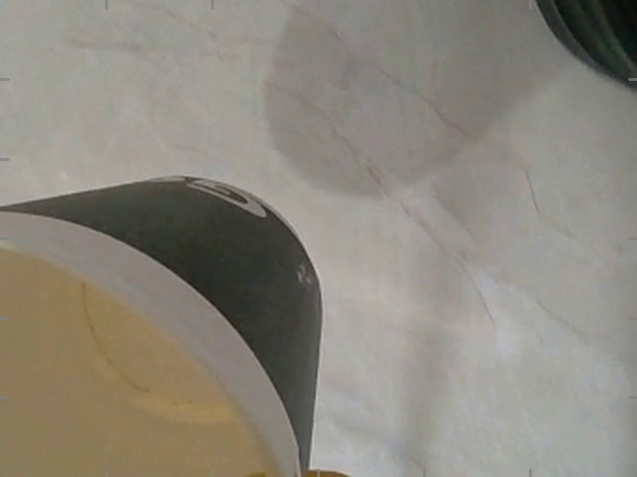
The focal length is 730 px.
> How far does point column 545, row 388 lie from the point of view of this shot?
10.3 inches.
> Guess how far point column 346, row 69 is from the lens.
9.3 inches.
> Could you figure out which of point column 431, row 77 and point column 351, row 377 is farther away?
Point column 351, row 377.
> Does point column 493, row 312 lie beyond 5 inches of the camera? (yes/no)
Yes.
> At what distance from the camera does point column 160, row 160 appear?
10.2 inches.
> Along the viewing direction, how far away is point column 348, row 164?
9.7 inches.
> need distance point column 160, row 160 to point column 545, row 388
6.2 inches.
